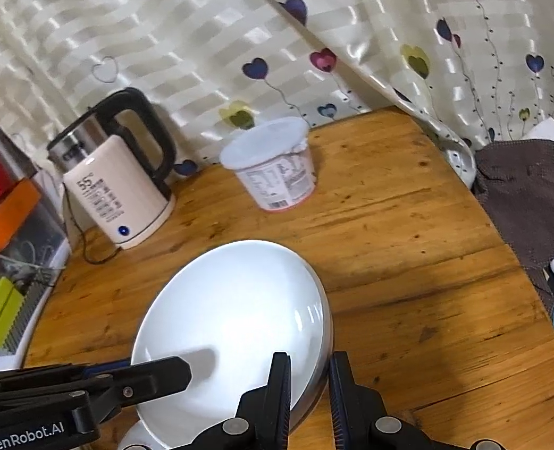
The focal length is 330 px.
measured depth of the point at <129, 211> - 0.51 m
d_depth(the point at <378, 150>, the point at <282, 314>) - 0.28 m
distant one of the point at <202, 222>, the point at <262, 144> - the point at <202, 222>
distance camera to the point at <514, 333> - 0.19 m
the point at <142, 409> range from camera - 0.13 m
Euclidean the point at <262, 144>–the point at <282, 314> - 0.26 m
